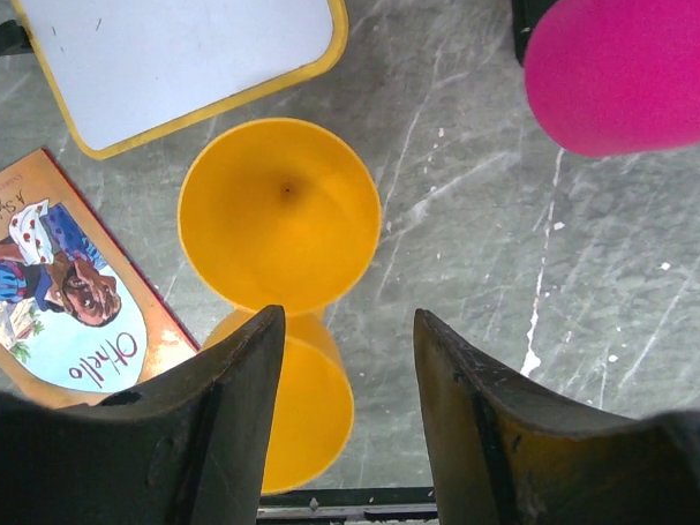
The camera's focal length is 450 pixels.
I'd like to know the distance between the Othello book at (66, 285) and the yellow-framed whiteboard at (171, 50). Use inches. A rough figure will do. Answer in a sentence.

Taking depth into account, the Othello book at (66, 285) and the yellow-framed whiteboard at (171, 50) are 8 in apart.

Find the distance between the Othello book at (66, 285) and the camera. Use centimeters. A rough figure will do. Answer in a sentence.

In this image, the depth of the Othello book at (66, 285) is roughly 34 cm.

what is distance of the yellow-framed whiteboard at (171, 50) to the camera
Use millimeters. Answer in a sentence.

The depth of the yellow-framed whiteboard at (171, 50) is 238 mm.

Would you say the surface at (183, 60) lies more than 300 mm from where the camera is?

no

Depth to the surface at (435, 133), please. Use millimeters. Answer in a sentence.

The surface at (435, 133) lies at roughly 347 mm from the camera.

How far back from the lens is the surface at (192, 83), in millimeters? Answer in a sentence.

The distance from the camera to the surface at (192, 83) is 241 mm.

